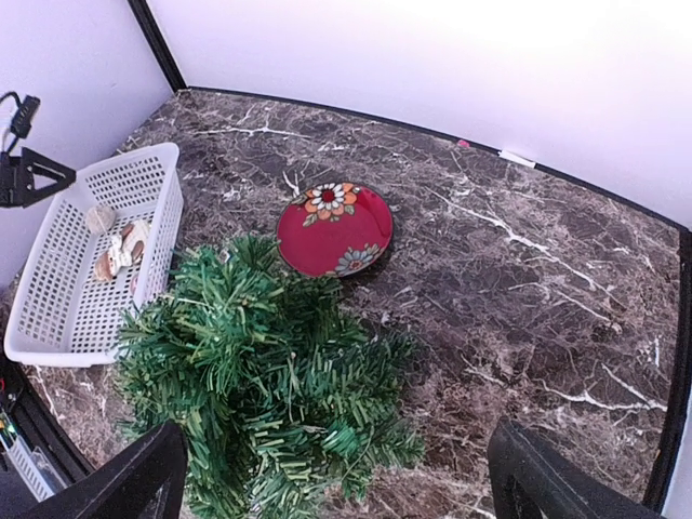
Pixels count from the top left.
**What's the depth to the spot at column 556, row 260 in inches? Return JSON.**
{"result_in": 17.0}

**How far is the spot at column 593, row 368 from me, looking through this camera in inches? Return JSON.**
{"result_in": 13.9}

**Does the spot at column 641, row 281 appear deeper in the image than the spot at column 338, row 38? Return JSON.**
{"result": false}

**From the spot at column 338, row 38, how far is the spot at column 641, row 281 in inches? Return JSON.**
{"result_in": 23.6}

